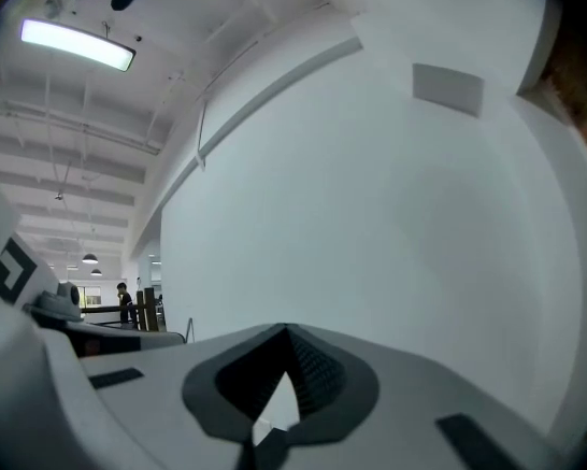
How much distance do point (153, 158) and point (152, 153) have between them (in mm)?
219

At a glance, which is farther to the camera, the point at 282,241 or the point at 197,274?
the point at 197,274

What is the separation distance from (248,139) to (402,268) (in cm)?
89.5

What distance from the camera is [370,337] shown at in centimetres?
36.9

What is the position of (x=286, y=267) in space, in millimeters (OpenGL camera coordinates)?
(-24, -112, -549)

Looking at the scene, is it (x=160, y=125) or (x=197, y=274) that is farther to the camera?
(x=160, y=125)

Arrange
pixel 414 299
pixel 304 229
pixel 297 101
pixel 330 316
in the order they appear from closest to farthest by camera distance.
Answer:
pixel 414 299 < pixel 330 316 < pixel 304 229 < pixel 297 101

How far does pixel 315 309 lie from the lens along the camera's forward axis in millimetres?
470

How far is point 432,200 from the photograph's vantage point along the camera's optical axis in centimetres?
33.8

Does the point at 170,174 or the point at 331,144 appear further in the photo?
the point at 170,174

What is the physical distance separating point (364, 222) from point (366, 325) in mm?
283

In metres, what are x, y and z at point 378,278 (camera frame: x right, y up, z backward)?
(0.224, -0.111, -0.388)

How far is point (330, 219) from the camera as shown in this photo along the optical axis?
0.488 m

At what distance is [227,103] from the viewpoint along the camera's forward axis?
0.867 meters

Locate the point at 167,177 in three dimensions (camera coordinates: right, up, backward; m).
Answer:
(-1.311, 0.604, -1.371)

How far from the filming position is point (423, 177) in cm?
35.6

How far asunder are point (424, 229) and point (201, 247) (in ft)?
3.405

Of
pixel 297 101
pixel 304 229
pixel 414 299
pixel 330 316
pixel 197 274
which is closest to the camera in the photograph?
pixel 414 299

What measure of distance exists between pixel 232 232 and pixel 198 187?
59.3cm

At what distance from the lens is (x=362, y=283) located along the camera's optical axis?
1.341 ft

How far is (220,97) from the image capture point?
963 millimetres

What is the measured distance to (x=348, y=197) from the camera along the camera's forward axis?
0.466 meters

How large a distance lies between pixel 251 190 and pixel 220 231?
0.894 feet
